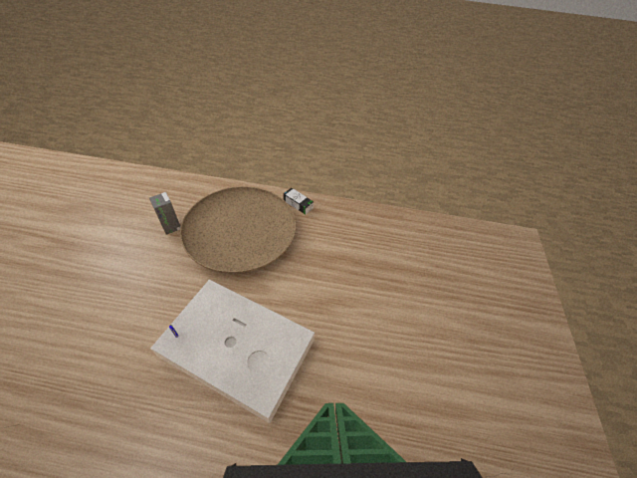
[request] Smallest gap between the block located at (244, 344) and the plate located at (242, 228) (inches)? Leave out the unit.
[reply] 0.8
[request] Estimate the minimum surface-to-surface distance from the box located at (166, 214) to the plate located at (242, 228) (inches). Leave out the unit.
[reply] 0.2
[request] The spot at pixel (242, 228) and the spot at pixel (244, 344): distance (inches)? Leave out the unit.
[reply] 8.5
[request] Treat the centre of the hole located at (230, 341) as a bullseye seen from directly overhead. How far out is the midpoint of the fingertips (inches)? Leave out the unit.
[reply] 6.4
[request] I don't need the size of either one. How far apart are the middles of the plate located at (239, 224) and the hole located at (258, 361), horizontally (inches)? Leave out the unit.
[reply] 9.1
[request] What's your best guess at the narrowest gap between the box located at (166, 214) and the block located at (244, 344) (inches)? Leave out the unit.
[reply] 5.3
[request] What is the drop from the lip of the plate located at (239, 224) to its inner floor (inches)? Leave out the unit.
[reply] 0.7
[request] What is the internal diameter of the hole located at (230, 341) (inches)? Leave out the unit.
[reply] 0.6
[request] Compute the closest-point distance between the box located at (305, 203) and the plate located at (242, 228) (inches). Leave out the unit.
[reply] 0.4
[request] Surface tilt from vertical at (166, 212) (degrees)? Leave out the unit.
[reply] 0
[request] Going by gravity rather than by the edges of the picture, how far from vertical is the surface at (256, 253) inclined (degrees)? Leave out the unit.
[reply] 88
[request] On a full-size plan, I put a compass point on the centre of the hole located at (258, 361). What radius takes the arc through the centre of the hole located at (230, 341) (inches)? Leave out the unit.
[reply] 1.7
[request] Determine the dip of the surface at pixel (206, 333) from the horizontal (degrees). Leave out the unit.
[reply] 0
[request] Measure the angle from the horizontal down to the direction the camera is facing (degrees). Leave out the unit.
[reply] 51
